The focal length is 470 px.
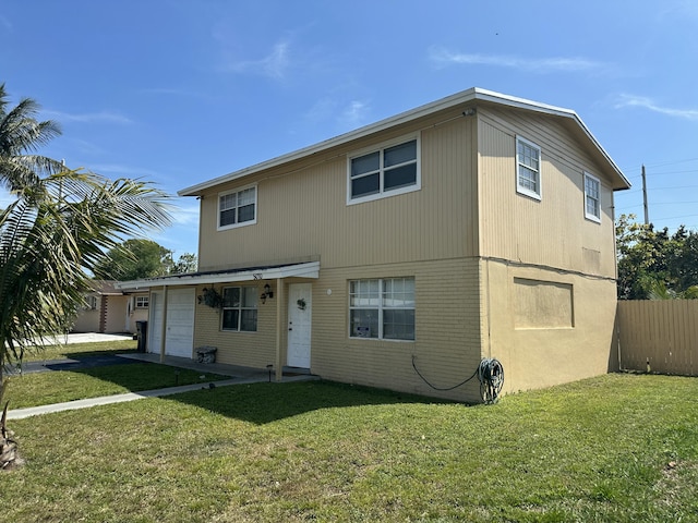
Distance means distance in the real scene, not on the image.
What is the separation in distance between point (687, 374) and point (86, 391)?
49.1ft

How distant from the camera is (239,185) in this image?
47.3 feet

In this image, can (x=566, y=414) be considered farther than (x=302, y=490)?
Yes

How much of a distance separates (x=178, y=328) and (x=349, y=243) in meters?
8.10

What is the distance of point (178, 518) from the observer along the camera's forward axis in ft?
13.0

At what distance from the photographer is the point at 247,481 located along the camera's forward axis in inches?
185

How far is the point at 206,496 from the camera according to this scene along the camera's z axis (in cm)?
435

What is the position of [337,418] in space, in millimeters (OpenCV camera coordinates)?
(-172, 2365, 7039)

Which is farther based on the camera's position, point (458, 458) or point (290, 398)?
point (290, 398)

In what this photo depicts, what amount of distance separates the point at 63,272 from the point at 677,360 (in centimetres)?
1492

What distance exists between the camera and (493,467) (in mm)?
4805

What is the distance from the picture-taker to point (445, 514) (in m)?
3.83

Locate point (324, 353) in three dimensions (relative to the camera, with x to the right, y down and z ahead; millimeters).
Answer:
(-581, 2183, 11109)

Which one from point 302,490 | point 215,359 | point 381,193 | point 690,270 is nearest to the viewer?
point 302,490

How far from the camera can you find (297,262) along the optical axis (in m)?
12.2

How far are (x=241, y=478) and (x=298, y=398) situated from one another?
3835 millimetres

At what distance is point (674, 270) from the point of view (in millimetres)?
26359

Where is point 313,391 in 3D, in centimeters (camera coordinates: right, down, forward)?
(-70, 256, 923)

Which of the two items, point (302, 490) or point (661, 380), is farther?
point (661, 380)

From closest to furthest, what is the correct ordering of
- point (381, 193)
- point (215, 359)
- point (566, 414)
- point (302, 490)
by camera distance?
point (302, 490)
point (566, 414)
point (381, 193)
point (215, 359)

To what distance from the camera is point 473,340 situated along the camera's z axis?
8.53 meters

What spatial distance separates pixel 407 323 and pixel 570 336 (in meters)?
4.71

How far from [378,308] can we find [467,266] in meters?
2.32
